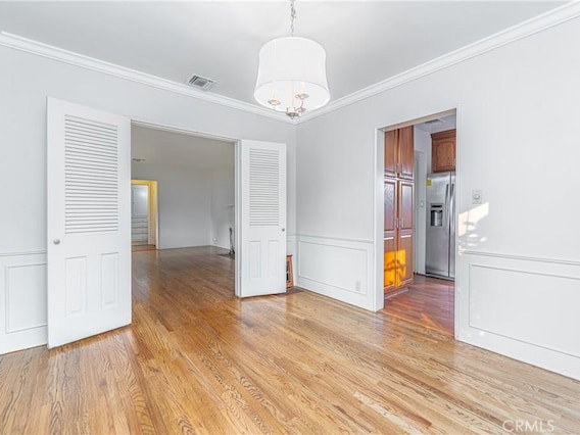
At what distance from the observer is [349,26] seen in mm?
2355

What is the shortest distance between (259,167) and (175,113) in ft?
4.06

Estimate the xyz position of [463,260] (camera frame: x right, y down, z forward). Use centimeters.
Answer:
(162, 41, 268)

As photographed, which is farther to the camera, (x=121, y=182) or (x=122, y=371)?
(x=121, y=182)

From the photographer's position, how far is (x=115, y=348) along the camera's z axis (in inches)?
103

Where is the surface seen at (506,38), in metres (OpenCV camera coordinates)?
(1.82, -1.50, 2.37)

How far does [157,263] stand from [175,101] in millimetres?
4359

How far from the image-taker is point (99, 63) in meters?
3.00

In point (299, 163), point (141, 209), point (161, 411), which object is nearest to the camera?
point (161, 411)

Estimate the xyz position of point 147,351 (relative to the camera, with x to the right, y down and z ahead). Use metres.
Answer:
(-1.21, 1.15, 2.55)

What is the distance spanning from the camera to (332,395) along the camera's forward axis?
1.92m

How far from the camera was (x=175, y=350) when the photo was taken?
2567 mm

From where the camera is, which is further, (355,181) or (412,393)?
(355,181)

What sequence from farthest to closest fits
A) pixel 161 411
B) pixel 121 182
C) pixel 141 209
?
pixel 141 209, pixel 121 182, pixel 161 411

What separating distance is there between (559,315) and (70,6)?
432 cm

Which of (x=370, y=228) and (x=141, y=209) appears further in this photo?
(x=141, y=209)

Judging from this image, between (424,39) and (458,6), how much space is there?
420 mm

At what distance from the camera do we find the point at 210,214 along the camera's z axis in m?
10.3

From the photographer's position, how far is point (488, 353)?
2.43 metres

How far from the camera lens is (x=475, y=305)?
2.59m

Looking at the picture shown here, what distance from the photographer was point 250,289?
4.12 meters

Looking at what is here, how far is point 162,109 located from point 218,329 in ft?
8.35

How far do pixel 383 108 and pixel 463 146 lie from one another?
1059mm
